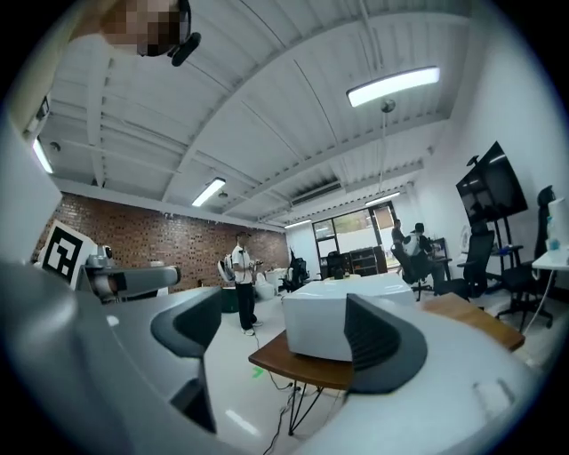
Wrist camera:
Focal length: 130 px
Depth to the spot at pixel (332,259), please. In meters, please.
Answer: The depth is 3.447 meters.
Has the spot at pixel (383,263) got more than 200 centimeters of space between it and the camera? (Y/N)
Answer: Y
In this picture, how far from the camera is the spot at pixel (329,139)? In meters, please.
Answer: The camera is 2.185 meters from the spot at pixel (329,139).
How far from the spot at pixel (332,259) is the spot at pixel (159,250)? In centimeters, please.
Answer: Roughly 434.4 centimeters in a straight line.
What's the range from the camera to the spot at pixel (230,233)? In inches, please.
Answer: Somewhere near 161.4 inches.
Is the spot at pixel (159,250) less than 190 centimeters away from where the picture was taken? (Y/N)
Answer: N
